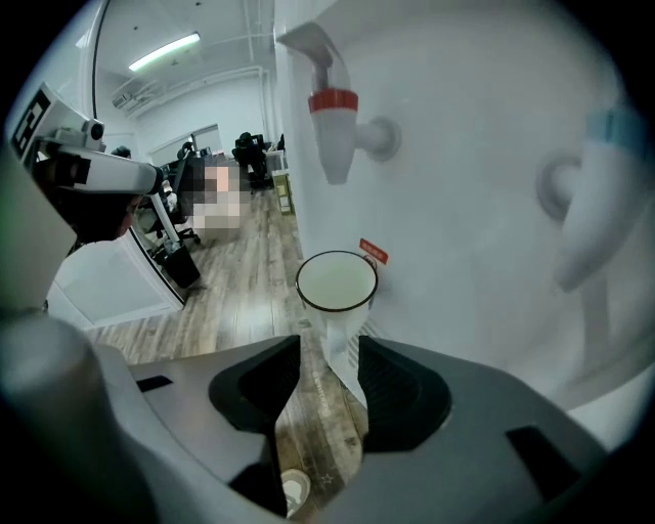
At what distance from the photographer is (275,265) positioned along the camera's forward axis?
100.7 centimetres

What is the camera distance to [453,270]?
8.4 cm

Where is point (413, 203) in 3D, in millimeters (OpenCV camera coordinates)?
(57, -38, 92)

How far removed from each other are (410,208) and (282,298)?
0.797 meters

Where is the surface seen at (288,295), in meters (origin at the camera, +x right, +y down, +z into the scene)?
(-0.218, 0.185, 0.811)

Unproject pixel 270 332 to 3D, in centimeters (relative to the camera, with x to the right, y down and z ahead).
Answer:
(-26.3, 32.3, 64.6)

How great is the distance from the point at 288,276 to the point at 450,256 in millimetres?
903

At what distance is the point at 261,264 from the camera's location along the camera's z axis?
1.025 metres

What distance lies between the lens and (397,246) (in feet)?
0.383

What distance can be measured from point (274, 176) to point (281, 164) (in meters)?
2.040

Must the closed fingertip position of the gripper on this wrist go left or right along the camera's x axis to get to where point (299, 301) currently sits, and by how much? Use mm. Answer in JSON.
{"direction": "left", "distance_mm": 144}

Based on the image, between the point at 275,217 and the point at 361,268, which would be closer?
the point at 361,268

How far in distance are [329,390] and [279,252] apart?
0.927m

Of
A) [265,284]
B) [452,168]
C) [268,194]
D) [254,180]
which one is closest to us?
[452,168]

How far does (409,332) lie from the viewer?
0.135 metres

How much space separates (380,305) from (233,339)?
736 mm

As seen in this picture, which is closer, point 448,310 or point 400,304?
point 448,310

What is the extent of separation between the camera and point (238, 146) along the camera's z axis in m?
2.139

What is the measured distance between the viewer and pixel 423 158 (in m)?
0.073

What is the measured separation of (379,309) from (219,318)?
2.798ft

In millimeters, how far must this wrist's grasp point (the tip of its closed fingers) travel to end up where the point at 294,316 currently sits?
657

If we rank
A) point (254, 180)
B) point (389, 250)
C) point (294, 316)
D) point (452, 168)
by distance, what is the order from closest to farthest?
point (452, 168) < point (389, 250) < point (294, 316) < point (254, 180)

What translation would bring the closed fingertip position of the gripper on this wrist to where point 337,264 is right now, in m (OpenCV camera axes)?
(0.016, -0.050, 0.048)

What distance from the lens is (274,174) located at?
149.6cm

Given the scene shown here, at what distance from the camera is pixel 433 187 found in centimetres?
7.7

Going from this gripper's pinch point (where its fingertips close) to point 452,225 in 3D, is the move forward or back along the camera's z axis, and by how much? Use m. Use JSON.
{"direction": "back", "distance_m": 0.031}
